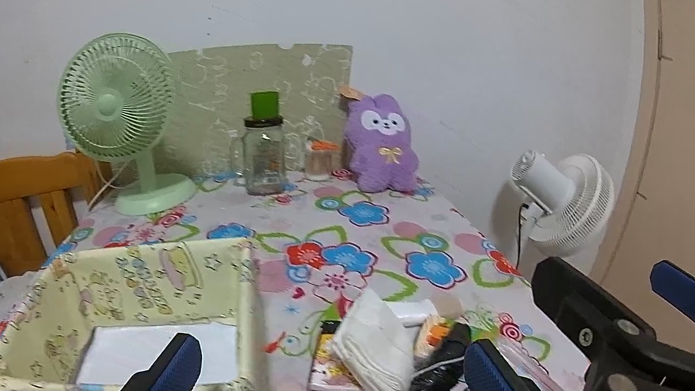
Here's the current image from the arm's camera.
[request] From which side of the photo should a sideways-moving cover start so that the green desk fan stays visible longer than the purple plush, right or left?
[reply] Right.
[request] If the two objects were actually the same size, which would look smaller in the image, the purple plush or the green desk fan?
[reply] The purple plush.
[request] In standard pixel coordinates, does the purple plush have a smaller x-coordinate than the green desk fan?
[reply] No.
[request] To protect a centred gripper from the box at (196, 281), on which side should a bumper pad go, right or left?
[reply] Left.
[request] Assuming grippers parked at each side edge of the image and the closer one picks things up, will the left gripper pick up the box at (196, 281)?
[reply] Yes.
